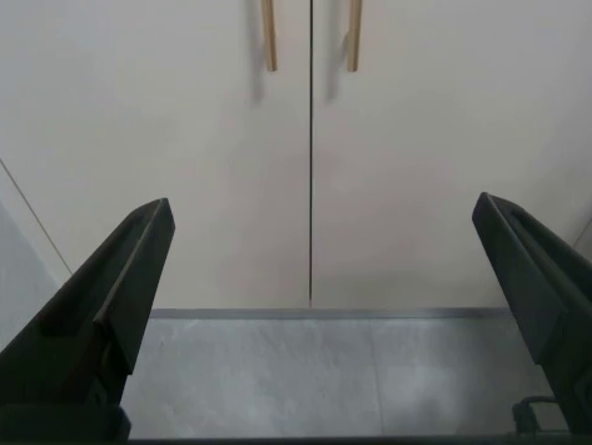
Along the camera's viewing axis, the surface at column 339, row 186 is fifty-four centimetres out.
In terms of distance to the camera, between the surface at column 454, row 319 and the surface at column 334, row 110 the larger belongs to the surface at column 454, row 319.
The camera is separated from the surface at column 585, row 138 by forty-nine centimetres.
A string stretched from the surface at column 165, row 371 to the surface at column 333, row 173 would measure fifty-four centimetres.
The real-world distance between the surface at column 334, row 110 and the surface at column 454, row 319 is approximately sixty centimetres.
